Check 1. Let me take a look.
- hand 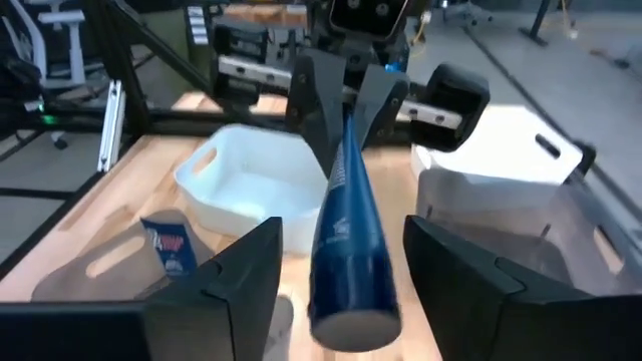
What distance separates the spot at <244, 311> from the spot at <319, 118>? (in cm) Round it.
15 centimeters
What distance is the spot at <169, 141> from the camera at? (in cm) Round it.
60 centimeters
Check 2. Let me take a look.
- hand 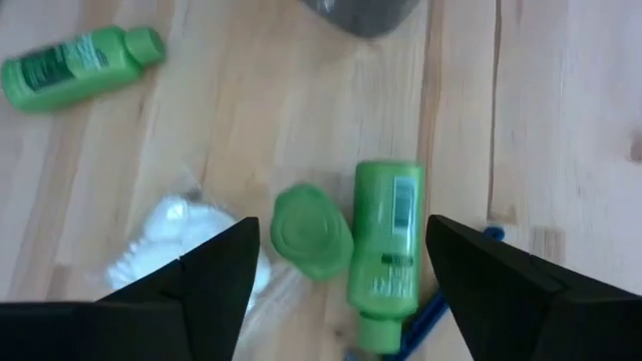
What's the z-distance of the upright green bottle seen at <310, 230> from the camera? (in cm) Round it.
10 centimeters
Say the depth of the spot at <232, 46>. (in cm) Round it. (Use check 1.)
21 centimeters
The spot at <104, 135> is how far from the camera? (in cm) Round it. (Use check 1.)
54 centimeters
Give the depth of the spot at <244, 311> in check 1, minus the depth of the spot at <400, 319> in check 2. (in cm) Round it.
-10 centimeters
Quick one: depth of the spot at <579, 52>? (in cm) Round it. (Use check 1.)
345 centimeters
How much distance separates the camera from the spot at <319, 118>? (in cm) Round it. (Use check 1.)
20 centimeters
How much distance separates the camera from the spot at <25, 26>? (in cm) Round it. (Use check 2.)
24 centimeters
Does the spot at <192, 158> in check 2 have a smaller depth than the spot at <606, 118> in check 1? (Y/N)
Y
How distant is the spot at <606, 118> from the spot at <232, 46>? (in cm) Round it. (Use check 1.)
308 centimeters
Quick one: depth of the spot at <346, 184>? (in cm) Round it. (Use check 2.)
20 centimeters
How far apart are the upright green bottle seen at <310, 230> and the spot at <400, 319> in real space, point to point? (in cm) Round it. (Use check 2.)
9 centimeters
